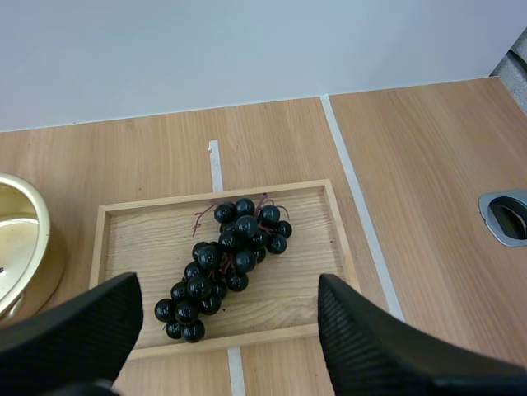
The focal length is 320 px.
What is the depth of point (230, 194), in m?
0.36
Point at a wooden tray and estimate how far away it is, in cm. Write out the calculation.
Location: (143, 237)
Endpoints: (90, 285), (351, 255)
Size in the image = √((351 − 90)² + (285 − 255)²) = 263 px
Actual size ≈ 26.0 cm
Depth = focal length × actual size ÷ size in the image = 320 × 26.0 ÷ 263 = 31.6 cm
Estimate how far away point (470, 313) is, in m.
0.32
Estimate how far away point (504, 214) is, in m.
0.37
